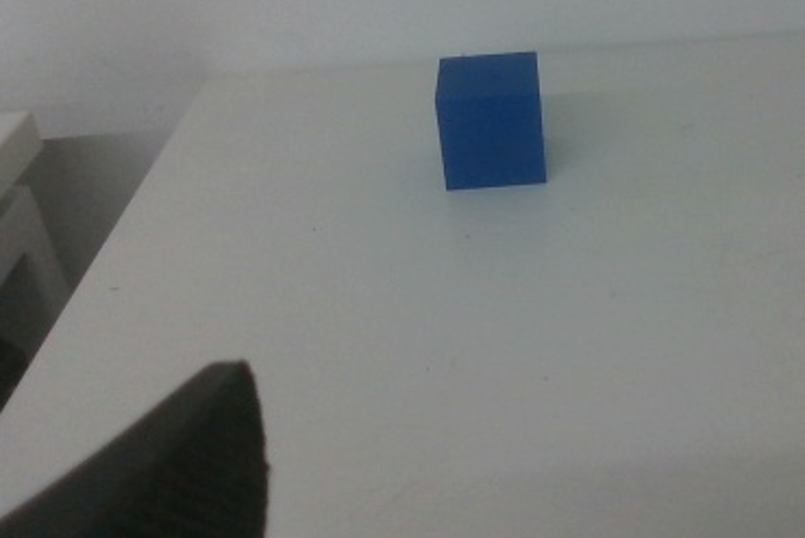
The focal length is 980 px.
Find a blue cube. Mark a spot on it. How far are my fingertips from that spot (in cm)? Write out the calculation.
Where the fingertips would meet: at (571, 427), depth: about 11.9 cm
Blue cube: at (492, 120), depth: about 47.1 cm
Ahead = object depth - fingertip depth = 47.1 - 11.9 = 35.2 cm
Right of the fingertips: about -2.6 cm
Down from the fingertips: about -5.5 cm
Straight-line distance = sqrt(ahead^2 + right^2 + down^2) = sqrt(35.2^2 + (-2.6)^2 + (-5.5)^2) = 35.7 cm
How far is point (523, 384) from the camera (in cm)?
36.7
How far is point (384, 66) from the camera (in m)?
0.642
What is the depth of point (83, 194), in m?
0.683
